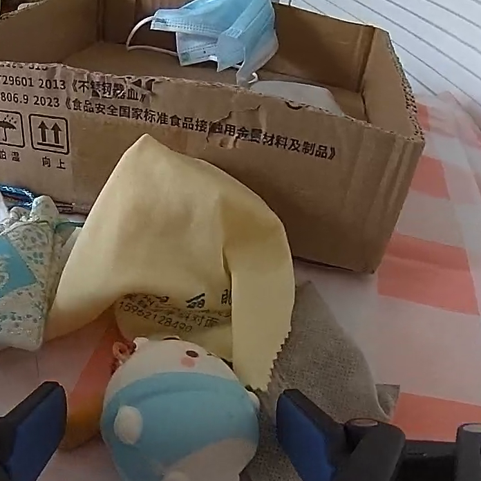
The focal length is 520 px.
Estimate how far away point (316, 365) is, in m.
0.175
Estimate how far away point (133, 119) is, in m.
0.216
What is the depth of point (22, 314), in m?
0.177
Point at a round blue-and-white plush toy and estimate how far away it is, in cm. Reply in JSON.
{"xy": [180, 421], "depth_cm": 12.7}
